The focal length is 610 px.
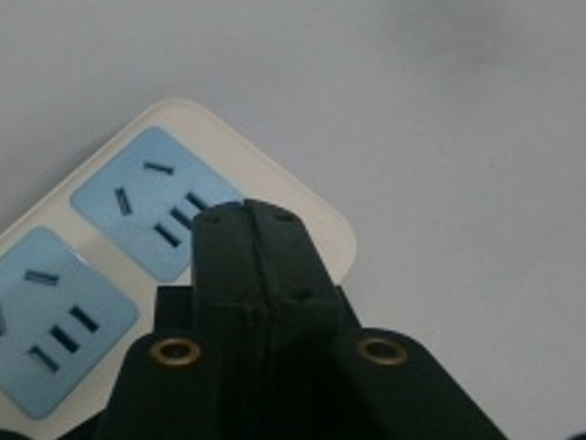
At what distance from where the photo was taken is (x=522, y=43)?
265 millimetres

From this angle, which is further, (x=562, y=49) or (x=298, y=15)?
(x=562, y=49)

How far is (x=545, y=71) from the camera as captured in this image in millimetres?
261

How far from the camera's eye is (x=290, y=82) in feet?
0.726

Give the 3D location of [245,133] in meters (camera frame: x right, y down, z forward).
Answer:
(-0.017, -0.029, 0.206)

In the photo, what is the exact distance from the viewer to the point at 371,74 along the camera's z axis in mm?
234

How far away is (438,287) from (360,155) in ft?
0.166

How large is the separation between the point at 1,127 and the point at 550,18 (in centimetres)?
22.7

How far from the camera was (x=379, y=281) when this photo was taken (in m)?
0.198

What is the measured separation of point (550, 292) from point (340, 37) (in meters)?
0.116

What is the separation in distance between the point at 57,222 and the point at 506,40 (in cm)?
20.0

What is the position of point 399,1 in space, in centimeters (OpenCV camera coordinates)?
(4.2, -8.8, 25.5)

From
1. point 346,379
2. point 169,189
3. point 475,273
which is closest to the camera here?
point 346,379

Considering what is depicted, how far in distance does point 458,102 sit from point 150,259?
145 mm

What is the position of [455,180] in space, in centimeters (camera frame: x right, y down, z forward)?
(5.5, -1.4, 22.4)

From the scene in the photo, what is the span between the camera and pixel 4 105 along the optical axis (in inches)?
7.22

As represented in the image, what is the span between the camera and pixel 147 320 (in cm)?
13.9

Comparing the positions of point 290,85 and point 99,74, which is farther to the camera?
point 290,85

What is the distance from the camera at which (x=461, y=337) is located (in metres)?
0.198

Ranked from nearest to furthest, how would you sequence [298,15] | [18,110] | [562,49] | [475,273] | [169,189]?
[169,189] < [18,110] < [475,273] < [298,15] < [562,49]

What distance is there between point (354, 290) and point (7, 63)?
0.136 metres

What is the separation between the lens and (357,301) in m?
0.192

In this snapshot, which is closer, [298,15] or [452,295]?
[452,295]
